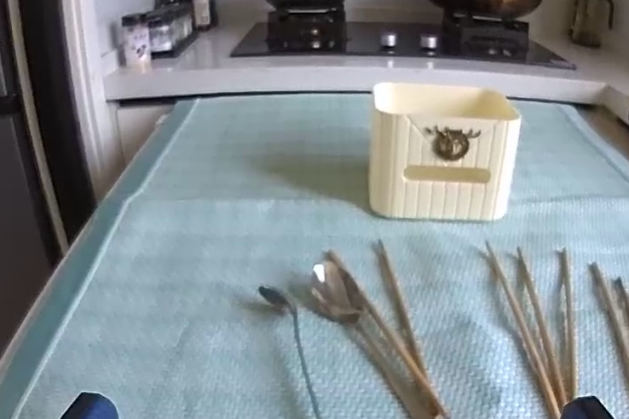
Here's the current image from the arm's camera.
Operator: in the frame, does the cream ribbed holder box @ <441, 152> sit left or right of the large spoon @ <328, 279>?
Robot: Right.
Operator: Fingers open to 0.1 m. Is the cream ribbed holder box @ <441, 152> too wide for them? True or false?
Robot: True.
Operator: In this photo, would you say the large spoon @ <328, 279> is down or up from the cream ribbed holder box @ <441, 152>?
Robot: Down.
